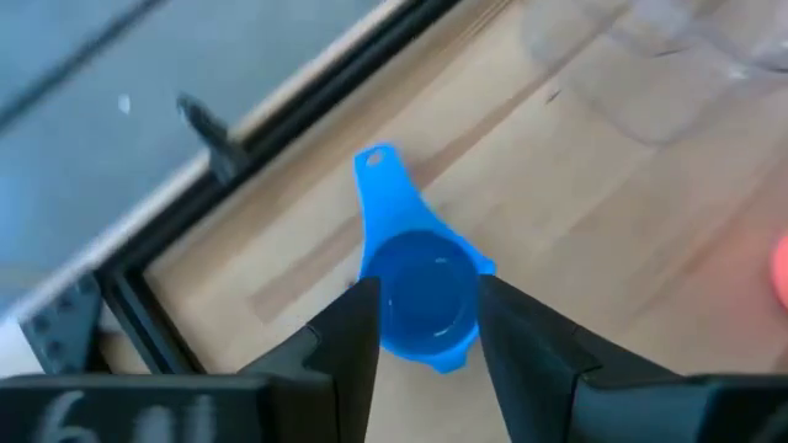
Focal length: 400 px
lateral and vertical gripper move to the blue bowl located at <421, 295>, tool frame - 0.5 cm right / 6.9 cm down.
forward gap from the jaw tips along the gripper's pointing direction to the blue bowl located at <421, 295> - 11.9 cm.
